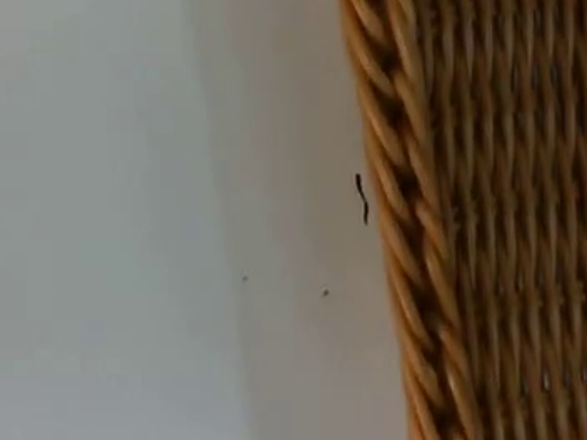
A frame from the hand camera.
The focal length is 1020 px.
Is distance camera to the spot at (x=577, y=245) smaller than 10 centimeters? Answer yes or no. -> no
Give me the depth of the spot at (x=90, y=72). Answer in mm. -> 260 millimeters from the camera.
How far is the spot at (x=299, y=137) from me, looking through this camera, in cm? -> Estimated at 26.8 centimeters.
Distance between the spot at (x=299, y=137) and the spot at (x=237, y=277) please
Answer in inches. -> Somewhere around 1.6 inches.
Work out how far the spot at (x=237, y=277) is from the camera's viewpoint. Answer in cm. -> About 26.1 centimeters.
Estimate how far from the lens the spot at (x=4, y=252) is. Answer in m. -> About 0.251 meters.
